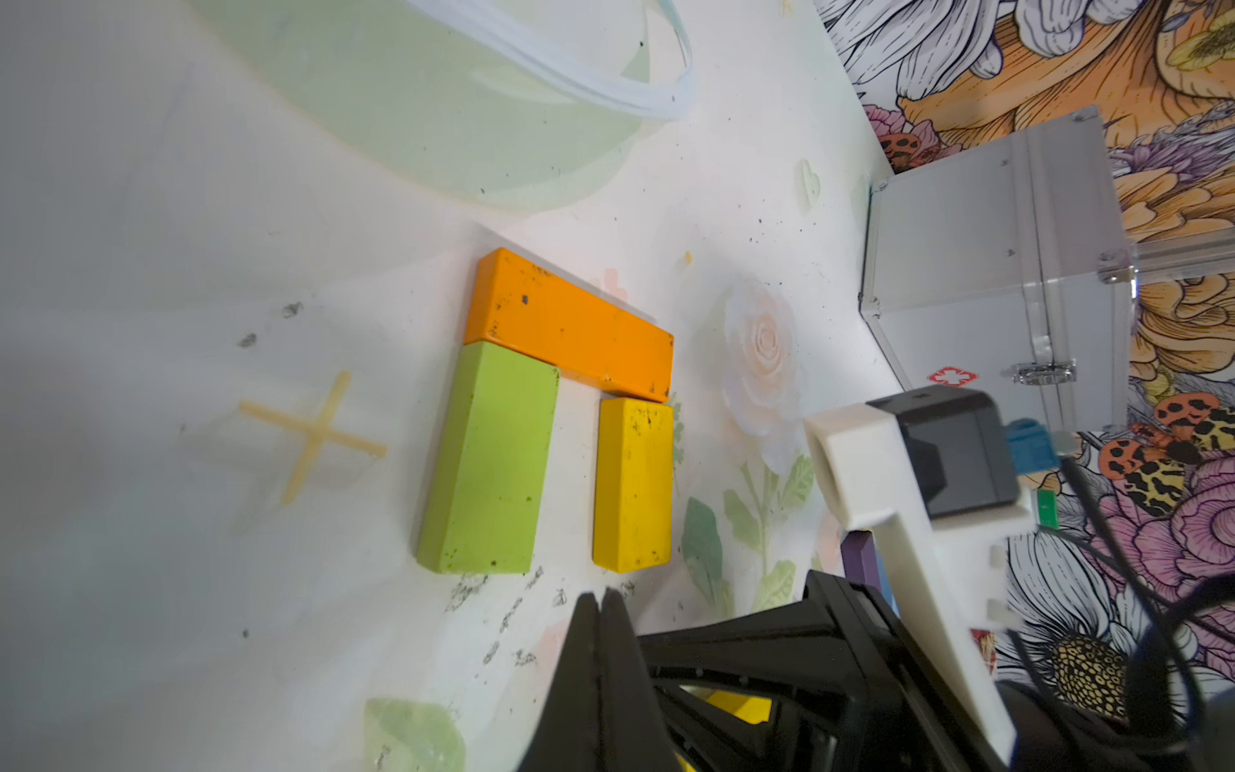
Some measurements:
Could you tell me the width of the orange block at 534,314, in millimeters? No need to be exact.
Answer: 28
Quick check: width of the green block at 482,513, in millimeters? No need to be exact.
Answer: 32
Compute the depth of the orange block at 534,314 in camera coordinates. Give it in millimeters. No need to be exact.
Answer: 139
